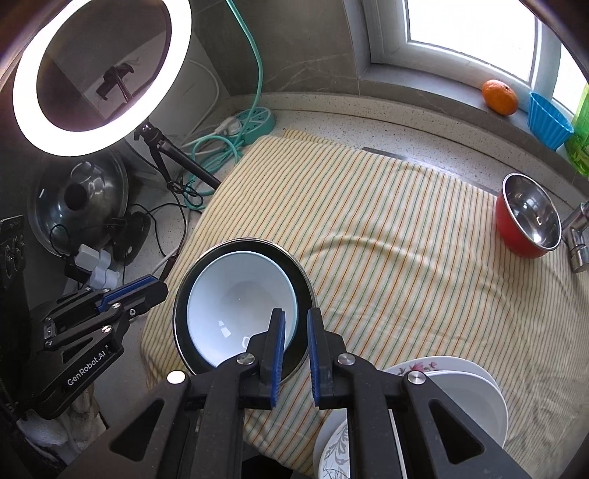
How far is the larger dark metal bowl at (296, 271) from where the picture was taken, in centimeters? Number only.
18.4
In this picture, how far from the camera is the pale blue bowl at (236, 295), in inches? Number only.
8.3
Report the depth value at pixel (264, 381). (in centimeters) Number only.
7.0
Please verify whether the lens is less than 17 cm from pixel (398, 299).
no
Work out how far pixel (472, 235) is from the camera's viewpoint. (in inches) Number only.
8.4
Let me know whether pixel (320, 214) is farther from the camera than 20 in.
no
